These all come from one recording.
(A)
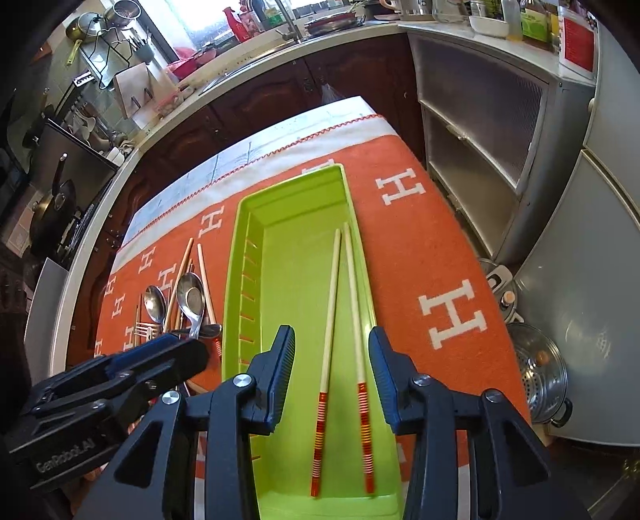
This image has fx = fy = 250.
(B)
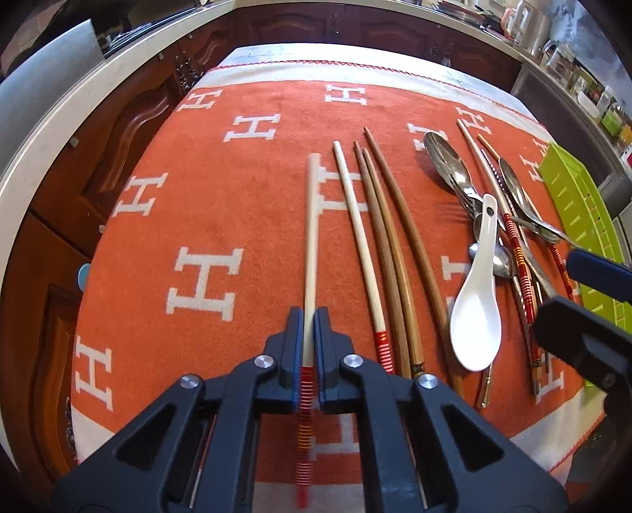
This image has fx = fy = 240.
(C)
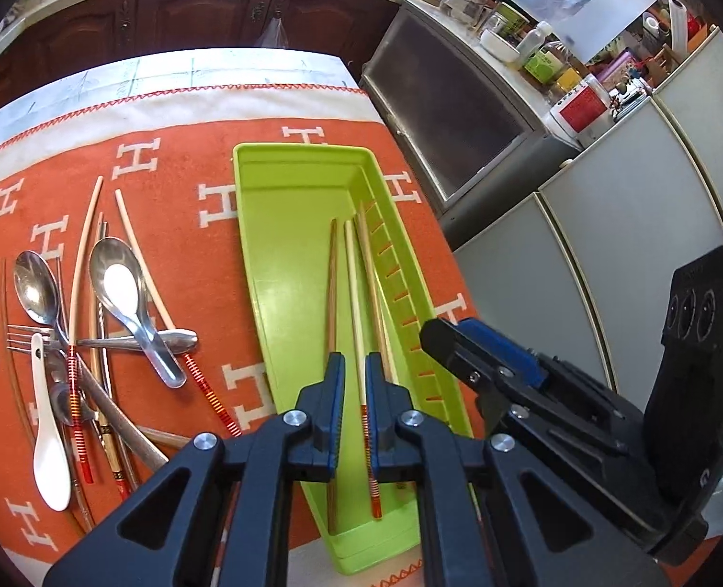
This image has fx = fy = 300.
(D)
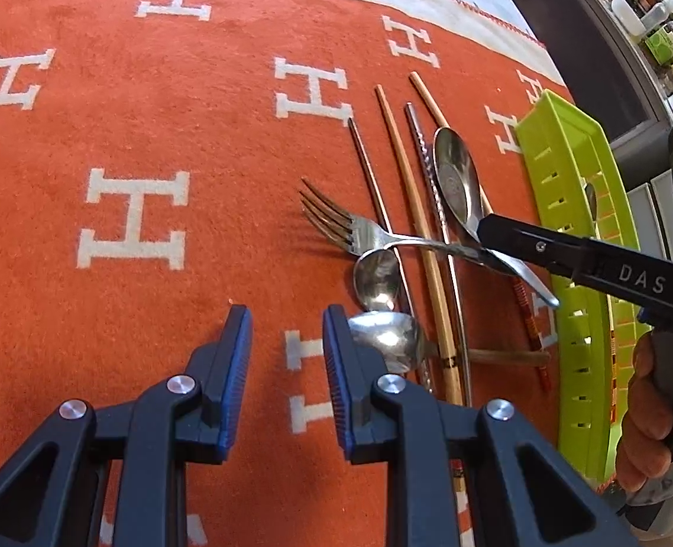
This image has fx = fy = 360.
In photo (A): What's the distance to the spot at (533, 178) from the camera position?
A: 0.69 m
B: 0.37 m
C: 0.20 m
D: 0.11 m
B
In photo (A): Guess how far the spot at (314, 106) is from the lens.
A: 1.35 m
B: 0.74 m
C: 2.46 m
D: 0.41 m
B
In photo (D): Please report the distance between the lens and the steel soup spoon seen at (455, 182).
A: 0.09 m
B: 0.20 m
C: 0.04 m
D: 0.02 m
B
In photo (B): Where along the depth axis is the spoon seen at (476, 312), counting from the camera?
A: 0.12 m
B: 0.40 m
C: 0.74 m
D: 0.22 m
A
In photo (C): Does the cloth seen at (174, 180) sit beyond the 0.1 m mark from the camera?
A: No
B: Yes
B
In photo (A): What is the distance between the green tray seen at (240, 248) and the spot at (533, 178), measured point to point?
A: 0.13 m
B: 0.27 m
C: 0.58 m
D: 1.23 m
C
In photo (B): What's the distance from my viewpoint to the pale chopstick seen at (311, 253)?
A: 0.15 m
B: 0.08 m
A
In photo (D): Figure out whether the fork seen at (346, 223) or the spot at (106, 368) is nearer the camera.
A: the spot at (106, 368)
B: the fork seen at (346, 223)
A
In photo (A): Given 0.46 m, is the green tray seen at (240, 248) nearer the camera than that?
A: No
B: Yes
B
